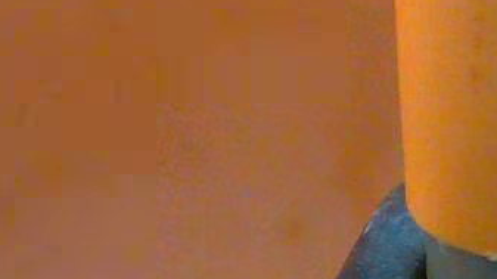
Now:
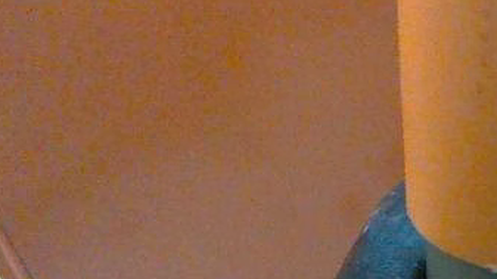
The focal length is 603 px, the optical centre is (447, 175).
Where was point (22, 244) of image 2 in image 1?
out of view
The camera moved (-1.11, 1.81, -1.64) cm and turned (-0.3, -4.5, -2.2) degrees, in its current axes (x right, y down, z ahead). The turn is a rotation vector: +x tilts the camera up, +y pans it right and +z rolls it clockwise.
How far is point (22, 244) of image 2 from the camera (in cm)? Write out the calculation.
In image 1: out of view, so can't triangulate
Estimated depth: about 85.7 cm
